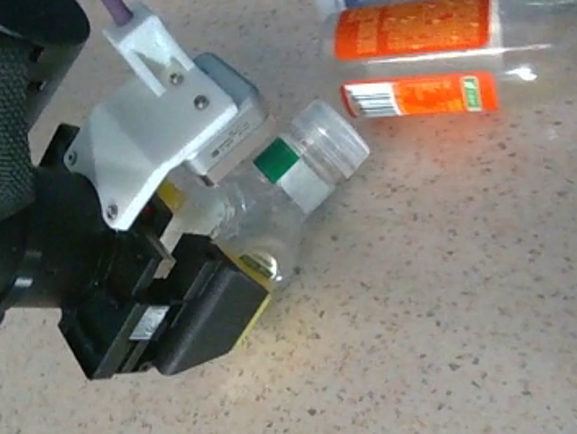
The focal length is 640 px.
Quick one: tapping the orange label located at x=442, y=27 to move it farther from the green label located at x=277, y=161. right or left side, as seen in the image?
A: left B: right
=> A: left
If the orange label located at x=442, y=27 were turned to face the green label located at x=277, y=161, would it be facing to the right or left in the photo?
A: right B: left
=> B: left
